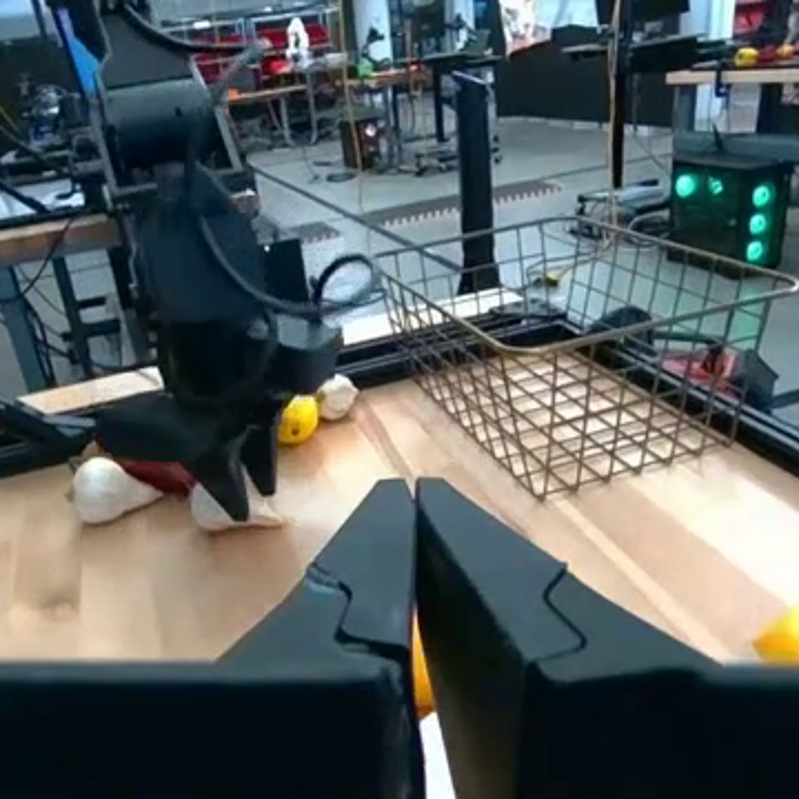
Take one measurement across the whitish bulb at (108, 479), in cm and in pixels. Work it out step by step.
Actual span: about 4.7 cm
Edge pixels: (98, 457), (123, 512)
Apparent span = sqrt((123 - 98)^2 + (512 - 457)^2) = 60 px
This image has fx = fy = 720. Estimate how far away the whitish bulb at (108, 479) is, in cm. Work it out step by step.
Distance from the camera = focal length * actual span / apparent span = 720 * 4.7 / 60 = 56.4 cm
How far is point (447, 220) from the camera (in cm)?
426.9
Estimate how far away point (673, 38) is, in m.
3.55
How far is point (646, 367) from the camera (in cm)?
62.6
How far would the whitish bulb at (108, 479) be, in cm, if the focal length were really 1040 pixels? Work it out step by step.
Distance from the camera = focal length * actual span / apparent span = 1040 * 4.7 / 60 = 81.5 cm
